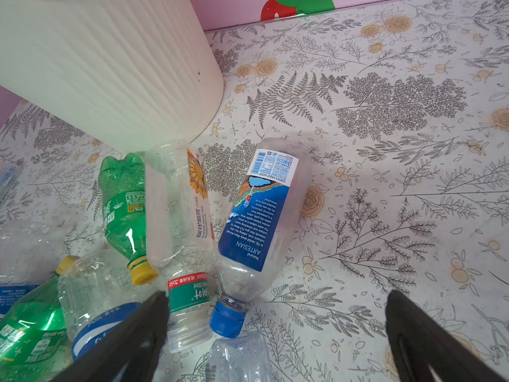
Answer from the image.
- Compared with the spot now at the image centre, does the green bottle located at column 122, row 174 slip out of the picture later or earlier when the camera turns left?
= later
- If someone meant to list the blue-capped bottle located at column 259, row 227 and the green bottle located at column 122, row 174 from right to left but mistakenly went left to right, which would they name first, the green bottle located at column 122, row 174 or the blue-capped bottle located at column 259, row 227?
= the green bottle
